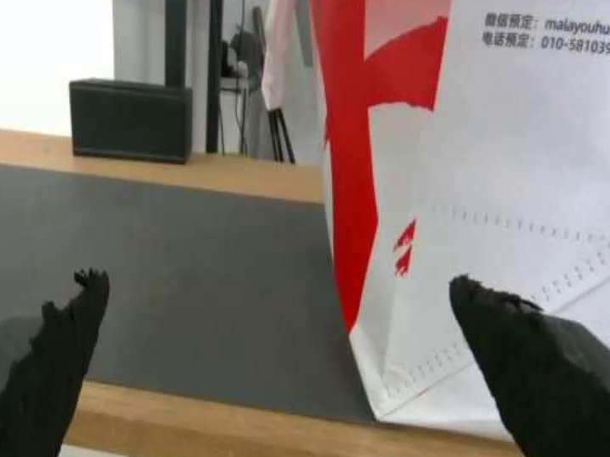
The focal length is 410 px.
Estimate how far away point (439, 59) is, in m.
0.19
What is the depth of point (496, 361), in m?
0.11
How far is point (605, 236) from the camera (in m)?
0.19
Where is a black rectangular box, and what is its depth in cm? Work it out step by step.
Location: (130, 120)
Edges: (71, 115), (191, 125)
Span in pixels = √((191 - 71)² + (125 - 115)²) = 120 px
Real span ≈ 21.0 cm
Depth = focal length · real span / span in pixels = 410 · 21.0 / 120 = 71.8 cm
